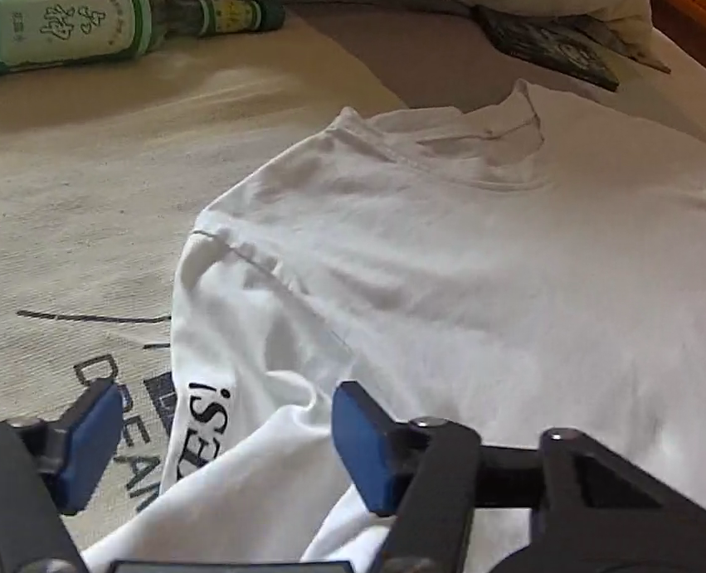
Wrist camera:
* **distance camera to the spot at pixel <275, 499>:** 17.7 cm
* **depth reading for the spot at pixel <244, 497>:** 17.1 cm
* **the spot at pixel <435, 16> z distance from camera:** 52.6 cm
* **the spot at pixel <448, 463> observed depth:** 9.6 cm
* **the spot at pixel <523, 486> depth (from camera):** 9.8 cm
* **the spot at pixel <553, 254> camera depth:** 33.0 cm
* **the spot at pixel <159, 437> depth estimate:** 18.9 cm
